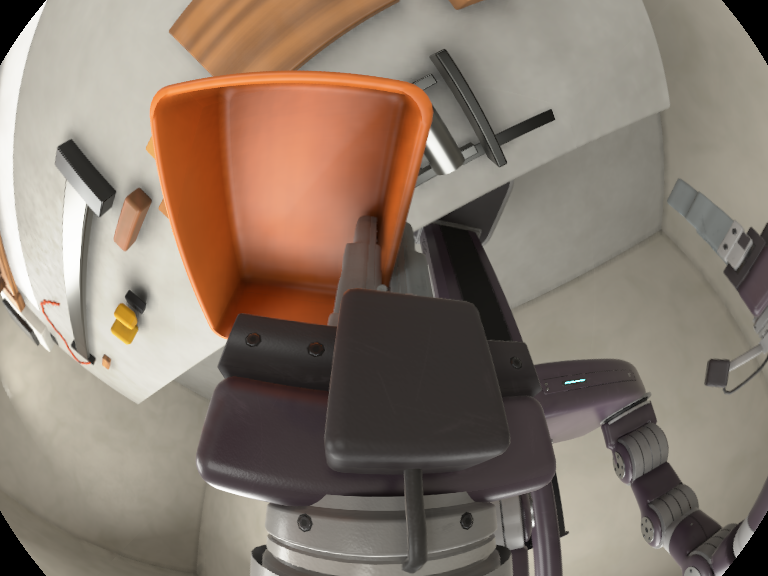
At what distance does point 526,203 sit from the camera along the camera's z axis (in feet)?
3.993

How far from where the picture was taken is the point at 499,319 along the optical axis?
700 millimetres

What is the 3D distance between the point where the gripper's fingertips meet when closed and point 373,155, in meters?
0.050

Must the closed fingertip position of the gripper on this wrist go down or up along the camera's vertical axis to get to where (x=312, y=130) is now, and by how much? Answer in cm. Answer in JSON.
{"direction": "up", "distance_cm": 4.7}

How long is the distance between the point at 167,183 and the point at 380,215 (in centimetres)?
10.7

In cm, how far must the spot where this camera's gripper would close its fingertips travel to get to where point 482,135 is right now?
26.3

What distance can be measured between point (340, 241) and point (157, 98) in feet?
0.405

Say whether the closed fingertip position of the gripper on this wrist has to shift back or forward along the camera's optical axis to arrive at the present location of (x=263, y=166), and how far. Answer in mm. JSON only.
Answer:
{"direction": "back", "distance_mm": 34}

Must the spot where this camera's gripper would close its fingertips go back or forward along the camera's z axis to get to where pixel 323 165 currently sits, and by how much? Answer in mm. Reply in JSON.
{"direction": "back", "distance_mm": 32}

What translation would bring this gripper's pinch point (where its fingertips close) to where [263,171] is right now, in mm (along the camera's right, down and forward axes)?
(-63, -33, -32)

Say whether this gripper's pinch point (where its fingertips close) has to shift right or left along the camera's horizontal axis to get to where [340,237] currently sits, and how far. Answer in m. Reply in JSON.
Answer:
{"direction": "left", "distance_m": 0.024}

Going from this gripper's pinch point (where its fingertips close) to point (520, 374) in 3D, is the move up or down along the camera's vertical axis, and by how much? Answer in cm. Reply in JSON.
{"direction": "down", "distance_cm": 5.6}

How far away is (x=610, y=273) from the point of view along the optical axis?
139.6 centimetres

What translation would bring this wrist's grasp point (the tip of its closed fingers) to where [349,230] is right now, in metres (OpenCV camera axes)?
(-0.019, -0.004, -0.004)

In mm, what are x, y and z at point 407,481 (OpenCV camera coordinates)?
(4, 34, 38)

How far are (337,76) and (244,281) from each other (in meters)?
0.155

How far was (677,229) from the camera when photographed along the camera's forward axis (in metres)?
1.010

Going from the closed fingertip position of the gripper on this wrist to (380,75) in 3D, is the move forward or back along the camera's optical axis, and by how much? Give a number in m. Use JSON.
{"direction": "forward", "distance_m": 0.126}

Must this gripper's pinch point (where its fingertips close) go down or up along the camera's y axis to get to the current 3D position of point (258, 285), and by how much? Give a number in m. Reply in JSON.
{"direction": "down", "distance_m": 0.027}

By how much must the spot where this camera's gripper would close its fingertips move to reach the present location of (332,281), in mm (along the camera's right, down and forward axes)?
(-34, 25, 24)
